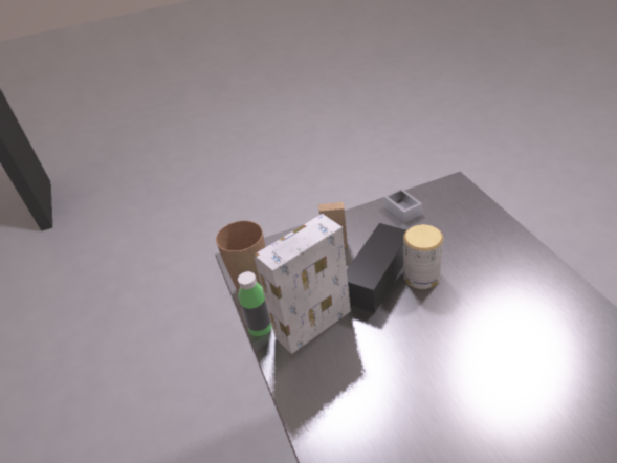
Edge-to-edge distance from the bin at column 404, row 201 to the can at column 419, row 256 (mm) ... 136
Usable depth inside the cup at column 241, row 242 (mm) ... 132
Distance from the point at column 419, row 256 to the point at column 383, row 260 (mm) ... 74
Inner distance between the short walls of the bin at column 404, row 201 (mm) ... 63
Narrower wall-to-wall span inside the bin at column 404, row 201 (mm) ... 39
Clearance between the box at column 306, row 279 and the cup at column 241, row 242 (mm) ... 95
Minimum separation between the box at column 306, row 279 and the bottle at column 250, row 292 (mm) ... 19
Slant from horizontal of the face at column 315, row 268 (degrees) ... 90
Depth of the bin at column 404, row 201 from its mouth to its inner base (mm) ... 26
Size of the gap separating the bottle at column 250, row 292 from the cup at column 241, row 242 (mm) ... 44
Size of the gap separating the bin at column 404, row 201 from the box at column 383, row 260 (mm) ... 89
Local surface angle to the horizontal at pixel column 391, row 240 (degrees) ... 0
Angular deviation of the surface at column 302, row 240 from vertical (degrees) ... 90
